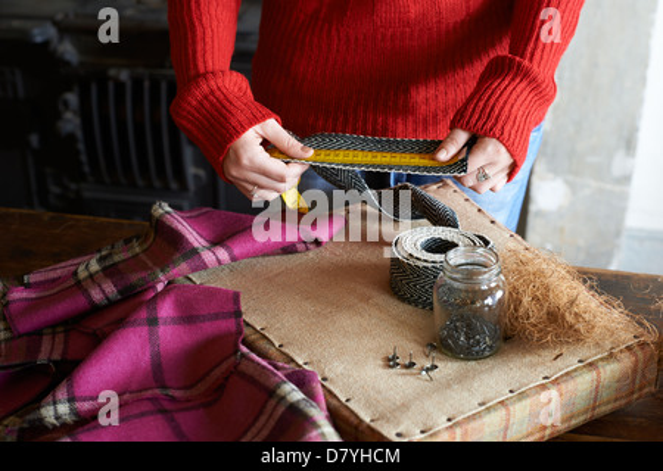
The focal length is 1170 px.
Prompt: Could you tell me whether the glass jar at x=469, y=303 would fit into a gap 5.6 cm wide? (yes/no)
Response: no

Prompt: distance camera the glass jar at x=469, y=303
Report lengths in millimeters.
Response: about 1209 mm

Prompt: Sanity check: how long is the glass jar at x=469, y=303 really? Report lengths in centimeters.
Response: about 11.5 cm

